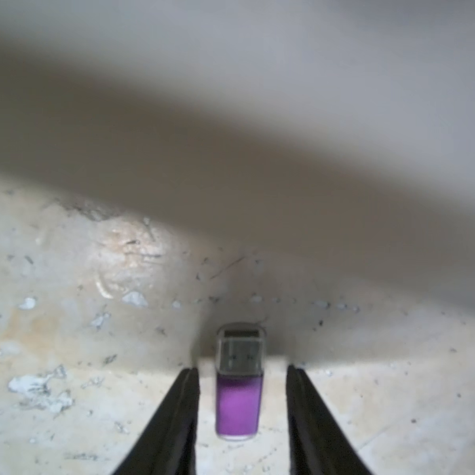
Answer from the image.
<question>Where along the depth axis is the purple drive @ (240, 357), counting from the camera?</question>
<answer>3.5 inches</answer>
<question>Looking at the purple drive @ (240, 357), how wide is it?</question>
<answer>0.6 inches</answer>
